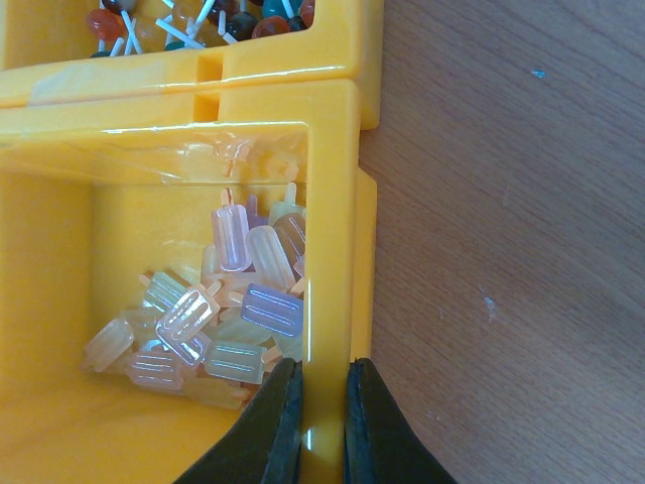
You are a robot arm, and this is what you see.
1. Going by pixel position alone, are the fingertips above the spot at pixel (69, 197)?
no
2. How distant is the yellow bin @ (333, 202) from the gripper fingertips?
about 4.4 cm
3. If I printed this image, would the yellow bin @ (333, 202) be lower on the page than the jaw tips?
no
